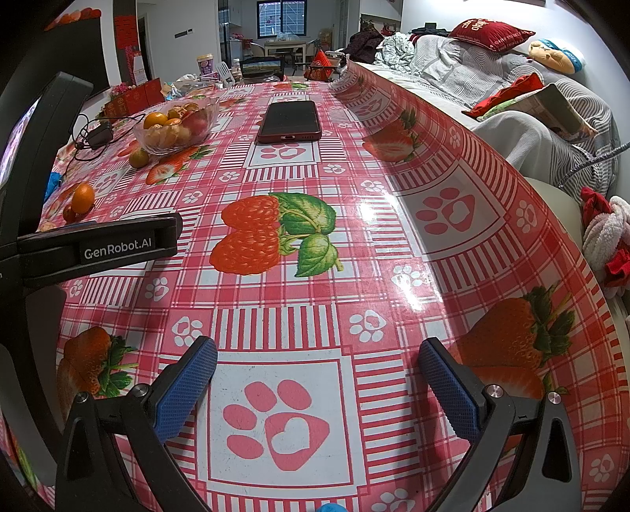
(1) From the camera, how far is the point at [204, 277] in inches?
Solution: 5
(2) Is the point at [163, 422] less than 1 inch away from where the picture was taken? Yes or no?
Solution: No
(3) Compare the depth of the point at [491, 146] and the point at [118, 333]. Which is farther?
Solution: point at [491, 146]
